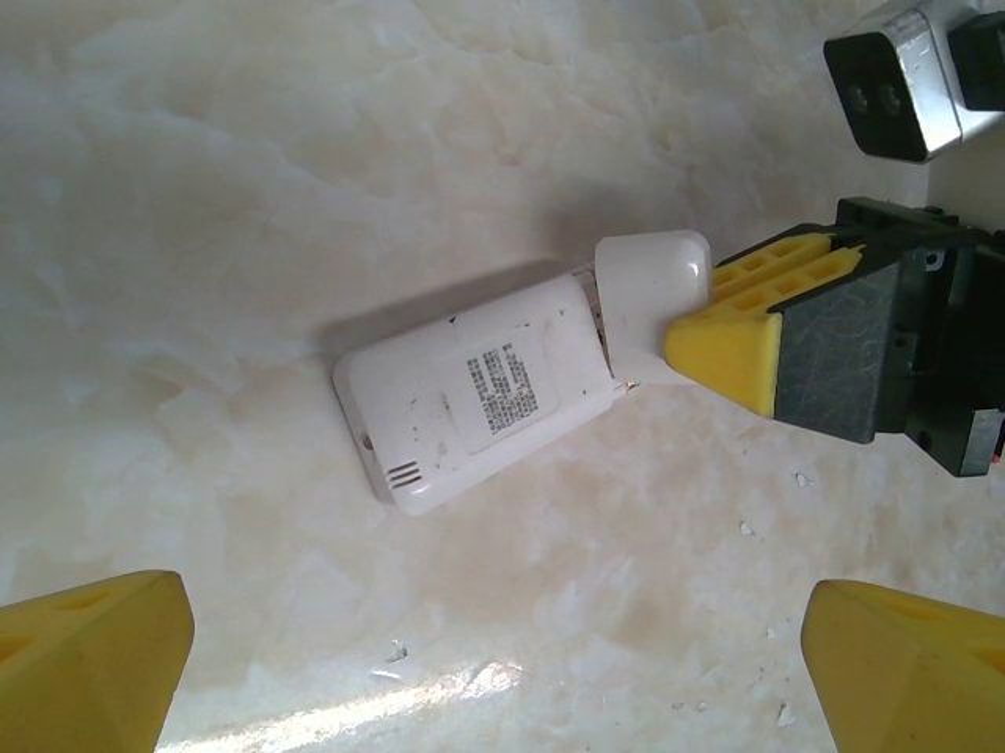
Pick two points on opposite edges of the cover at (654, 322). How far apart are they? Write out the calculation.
Actual size ≈ 5.4 cm
Edges: (654, 232), (654, 383)
Apparent size = 383 - 232 = 151 px
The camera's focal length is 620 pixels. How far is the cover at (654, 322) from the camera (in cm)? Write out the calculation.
Depth = focal length · actual size / apparent size = 620 · 5.4 / 151 = 22.2 cm
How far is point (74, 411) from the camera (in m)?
0.15
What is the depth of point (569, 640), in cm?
23.3
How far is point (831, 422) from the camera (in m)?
0.19
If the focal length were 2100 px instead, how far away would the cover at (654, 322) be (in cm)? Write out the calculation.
Depth = focal length · actual size / apparent size = 2100 · 5.4 / 151 = 75.1 cm
